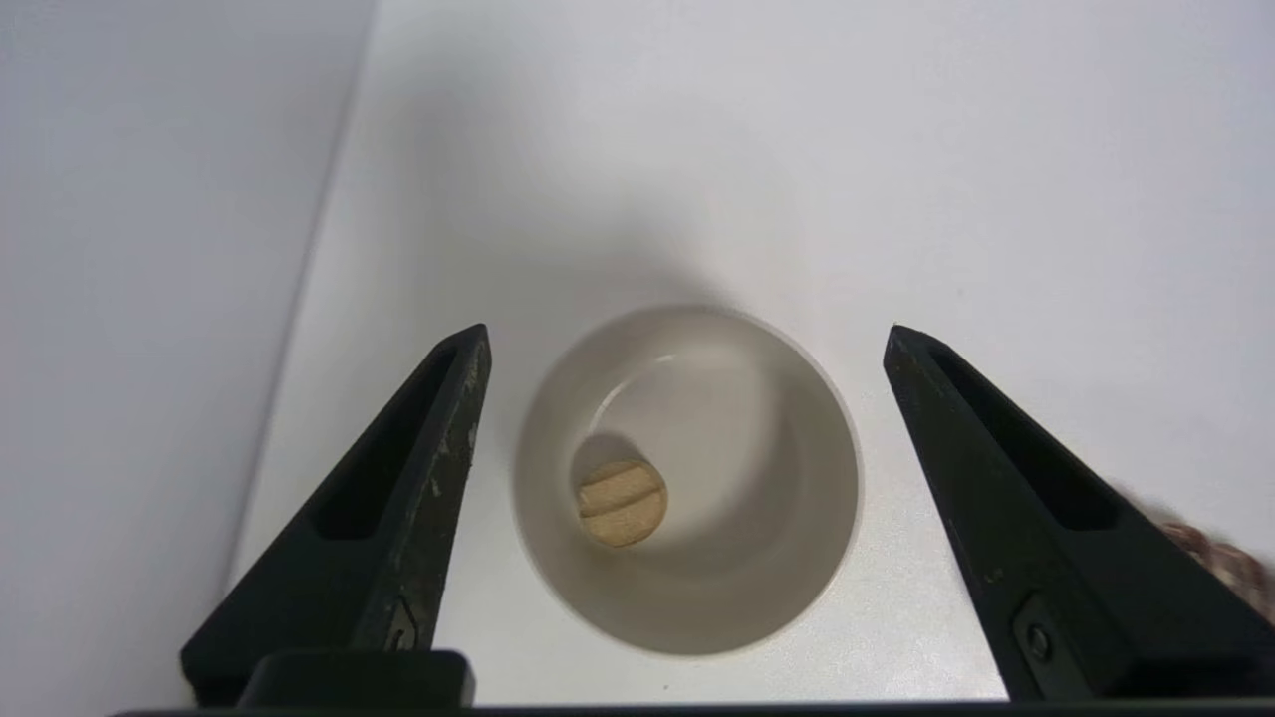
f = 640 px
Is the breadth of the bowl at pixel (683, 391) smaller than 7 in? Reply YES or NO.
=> YES
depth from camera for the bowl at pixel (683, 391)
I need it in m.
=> 0.263
